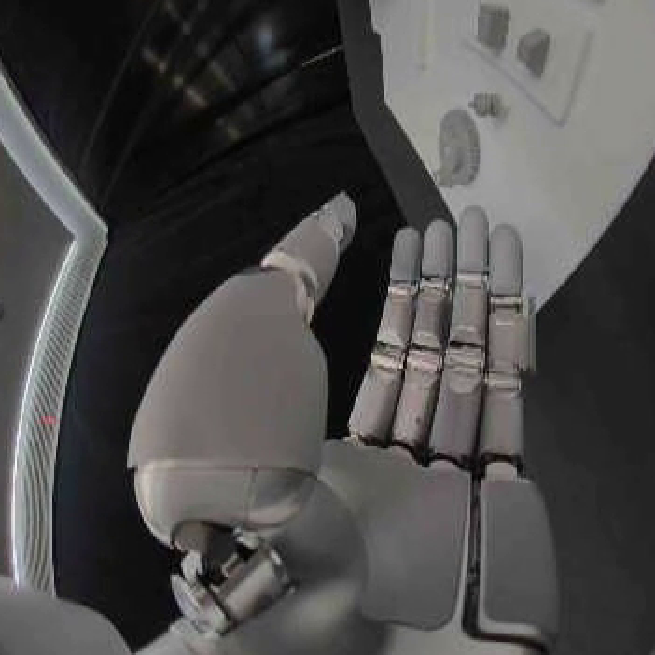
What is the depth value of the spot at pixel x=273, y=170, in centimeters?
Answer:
Depth: 99.5 cm.
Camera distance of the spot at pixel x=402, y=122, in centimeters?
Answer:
Roughly 31.1 cm.
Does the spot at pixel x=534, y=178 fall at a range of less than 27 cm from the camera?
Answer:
Yes.
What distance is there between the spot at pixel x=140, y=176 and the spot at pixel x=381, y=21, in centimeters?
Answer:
Close to 158.0 cm.
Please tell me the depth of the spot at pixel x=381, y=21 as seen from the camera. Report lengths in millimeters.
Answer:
I'd say 235 mm.
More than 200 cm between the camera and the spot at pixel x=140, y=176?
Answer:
No.
